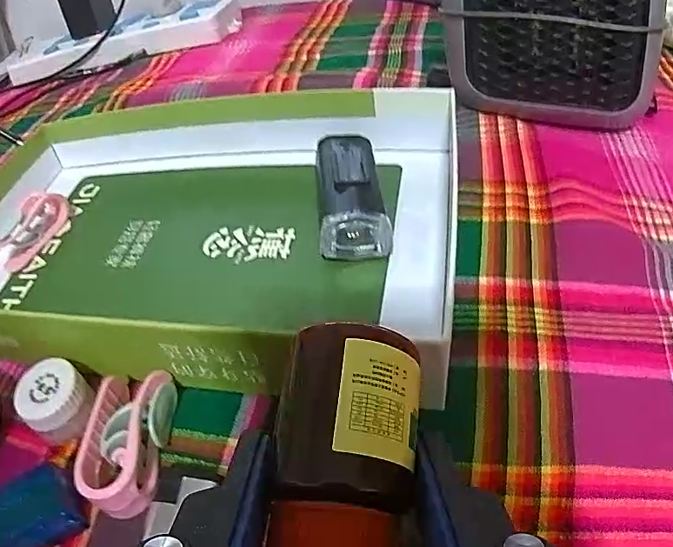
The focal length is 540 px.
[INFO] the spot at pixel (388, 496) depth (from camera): 10 cm
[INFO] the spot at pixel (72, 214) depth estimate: 26 cm
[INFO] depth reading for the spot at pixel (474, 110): 28 cm
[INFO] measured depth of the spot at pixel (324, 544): 9 cm
